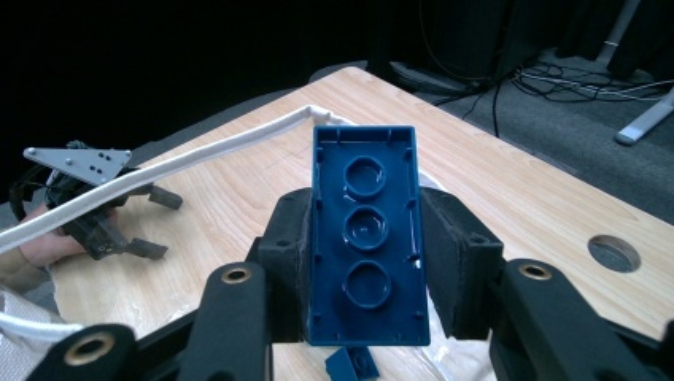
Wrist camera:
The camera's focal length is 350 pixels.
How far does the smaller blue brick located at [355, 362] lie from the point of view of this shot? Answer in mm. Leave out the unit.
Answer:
300
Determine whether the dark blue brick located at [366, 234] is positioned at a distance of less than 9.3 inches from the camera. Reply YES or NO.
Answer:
YES.
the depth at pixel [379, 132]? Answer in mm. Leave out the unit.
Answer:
114
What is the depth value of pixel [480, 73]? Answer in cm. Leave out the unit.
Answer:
163.5
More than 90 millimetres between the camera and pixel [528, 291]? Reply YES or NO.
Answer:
NO.
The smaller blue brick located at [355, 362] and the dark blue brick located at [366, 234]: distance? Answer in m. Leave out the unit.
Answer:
0.245
